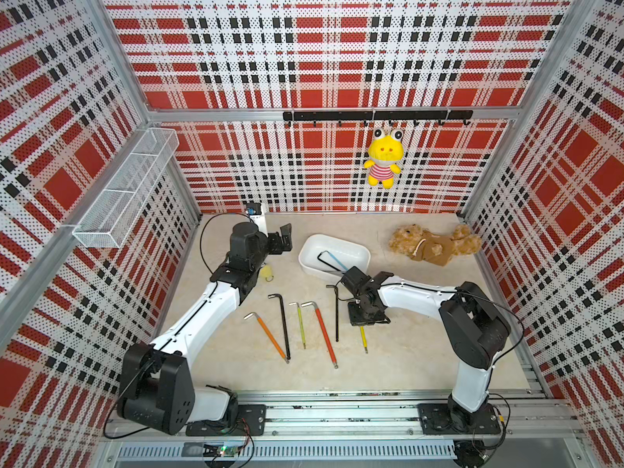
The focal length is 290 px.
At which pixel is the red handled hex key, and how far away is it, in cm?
(323, 328), 91.2 cm
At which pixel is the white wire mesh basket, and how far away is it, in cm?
(110, 218), 70.6 cm
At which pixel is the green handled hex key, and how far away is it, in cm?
(291, 303), 97.0 cm
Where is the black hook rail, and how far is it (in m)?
(439, 115), 0.917 m
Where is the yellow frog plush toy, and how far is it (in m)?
(386, 148), 0.931 m
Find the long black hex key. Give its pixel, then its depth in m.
(287, 346), 0.875 m
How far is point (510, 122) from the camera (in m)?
0.95
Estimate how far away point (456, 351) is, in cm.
52.7
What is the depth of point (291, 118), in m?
0.91
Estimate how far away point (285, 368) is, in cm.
83.9
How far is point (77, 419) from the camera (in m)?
0.66
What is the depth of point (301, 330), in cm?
91.6
